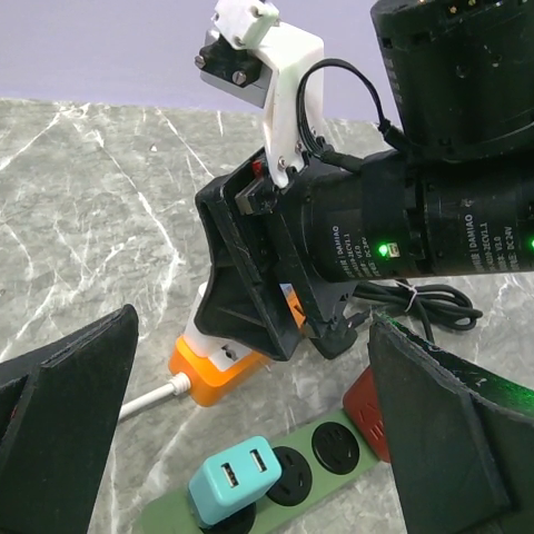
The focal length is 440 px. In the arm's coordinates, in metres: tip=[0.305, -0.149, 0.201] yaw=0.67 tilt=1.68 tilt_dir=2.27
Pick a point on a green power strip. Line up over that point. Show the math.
Green power strip: pixel (167, 514)
Spot straight below the gripper: (160, 500)
Error right in the image: about 0.002 m
Error up in the image: about -0.017 m
Image right, in the arm's axes = (cos(yaw), sin(yaw)) = (cos(0.67), sin(0.67)) = (0.784, 0.621)
Image up, in the arm's axes = (-sin(yaw), cos(yaw)) = (-0.621, 0.784)
Move = error right * image right + error up * image up = 0.002 * (0.784, 0.621) + (-0.017) * (-0.621, 0.784) = (0.012, -0.012) m
Goal = tip + move = (0.305, -0.149) + (0.012, -0.012) = (0.317, -0.161) m
Length of the move = sqrt(0.012^2 + (-0.012)^2) = 0.017 m
Lined up to begin with (within 0.02 m)? 0.017 < 0.02, so yes
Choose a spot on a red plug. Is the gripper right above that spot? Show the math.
Red plug: pixel (361, 401)
Spot straight below the gripper: (160, 500)
Error right in the image: about 0.120 m
Error up in the image: about 0.061 m
Image right, in the arm's axes = (cos(yaw), sin(yaw)) = (cos(0.67), sin(0.67)) = (0.784, 0.621)
Image up, in the arm's axes = (-sin(yaw), cos(yaw)) = (-0.621, 0.784)
Move = error right * image right + error up * image up = 0.120 * (0.784, 0.621) + 0.061 * (-0.621, 0.784) = (0.056, 0.122) m
Goal = tip + move = (0.305, -0.149) + (0.056, 0.122) = (0.361, -0.027) m
Length of the move = sqrt(0.056^2 + 0.122^2) = 0.134 m
Lined up (within 0.02 m)? 0.134 >= 0.02, so no
